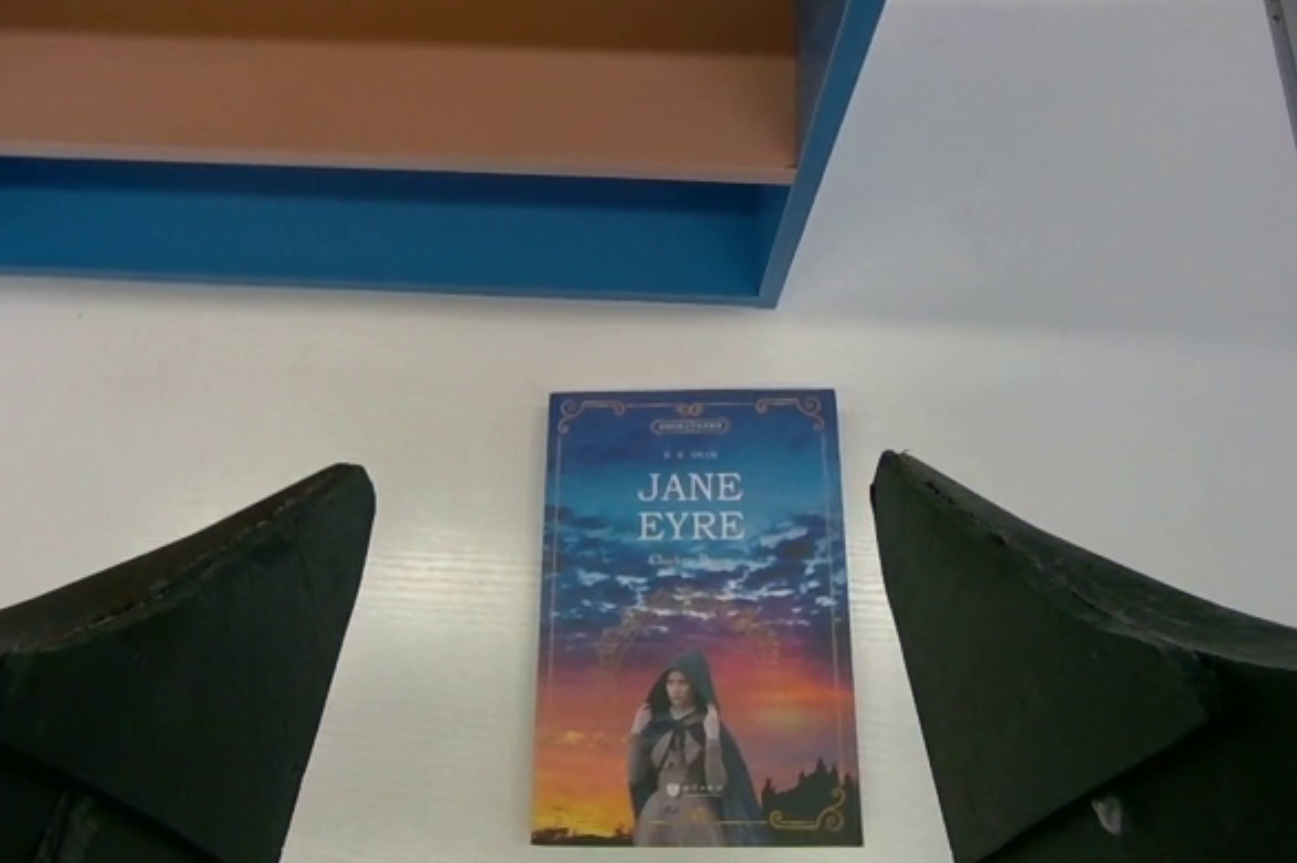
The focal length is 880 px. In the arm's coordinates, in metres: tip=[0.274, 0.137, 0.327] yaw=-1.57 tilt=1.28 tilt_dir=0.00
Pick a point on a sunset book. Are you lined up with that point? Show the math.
Sunset book: at (698, 724)
Where the gripper would land if it went straight down: (647, 644)
Offset right in the image: about 0.022 m
Offset up in the image: about -0.035 m
Image right, in the arm's axes = (cos(yaw), sin(yaw)) = (cos(-1.57), sin(-1.57)) = (0.001, -1.000)
Image up, in the arm's axes = (-sin(yaw), cos(yaw)) = (1.000, 0.001)
Move = offset right * image right + offset up * image up = 0.022 * (0.001, -1.000) + (-0.035) * (1.000, 0.001) = (-0.035, -0.022) m
Goal = tip + move = (0.274, 0.137) + (-0.035, -0.022) = (0.239, 0.115) m
Length of the move = sqrt((-0.035)^2 + (-0.022)^2) = 0.041 m
Lined up (within 0.02 m)? 0.041 >= 0.02, so no
